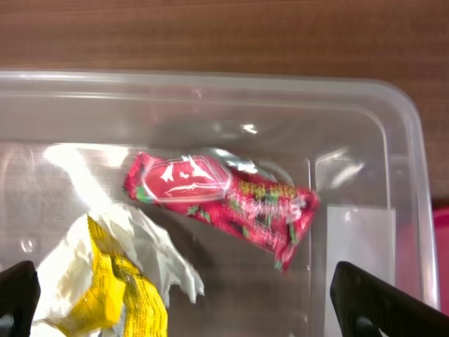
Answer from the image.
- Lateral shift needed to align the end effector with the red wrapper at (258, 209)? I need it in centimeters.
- Maybe 4.5 centimeters to the right.
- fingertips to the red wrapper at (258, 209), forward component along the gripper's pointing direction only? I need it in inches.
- 3.5 inches.
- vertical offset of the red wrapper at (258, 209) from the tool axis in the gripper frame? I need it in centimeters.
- Go 3.4 centimeters down.
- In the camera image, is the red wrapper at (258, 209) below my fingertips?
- No.
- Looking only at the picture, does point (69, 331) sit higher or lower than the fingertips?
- In the picture, point (69, 331) appears lower than the fingertips.
